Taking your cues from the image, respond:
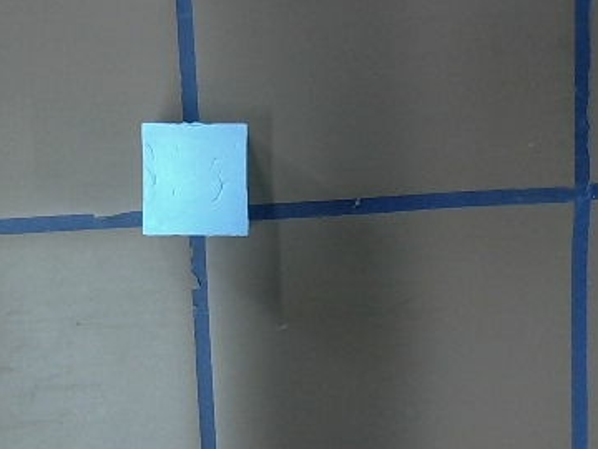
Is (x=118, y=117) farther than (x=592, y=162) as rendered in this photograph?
No

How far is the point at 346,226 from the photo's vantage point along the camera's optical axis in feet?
1.602

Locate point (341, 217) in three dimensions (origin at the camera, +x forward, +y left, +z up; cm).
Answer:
(48.8, -2.6, 0.4)

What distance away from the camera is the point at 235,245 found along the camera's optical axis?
18.97 inches

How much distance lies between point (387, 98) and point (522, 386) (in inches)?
7.95

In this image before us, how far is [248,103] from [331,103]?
51mm

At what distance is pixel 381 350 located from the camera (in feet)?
1.625

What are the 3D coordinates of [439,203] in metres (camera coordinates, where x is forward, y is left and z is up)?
(0.493, -0.086, 0.013)

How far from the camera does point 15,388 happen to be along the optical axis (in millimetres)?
473

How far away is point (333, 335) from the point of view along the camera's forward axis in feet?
1.614

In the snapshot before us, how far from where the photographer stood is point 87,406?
0.479 meters

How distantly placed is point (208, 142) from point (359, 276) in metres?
0.138

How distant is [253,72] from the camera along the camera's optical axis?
0.477 meters

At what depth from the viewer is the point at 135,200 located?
47.4 cm

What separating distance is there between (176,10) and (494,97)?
0.201 metres

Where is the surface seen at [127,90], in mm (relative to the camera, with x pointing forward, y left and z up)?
(469, 105, 82)

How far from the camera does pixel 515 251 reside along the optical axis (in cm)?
50.0

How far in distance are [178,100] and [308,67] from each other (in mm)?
82

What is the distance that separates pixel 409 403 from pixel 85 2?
0.321m
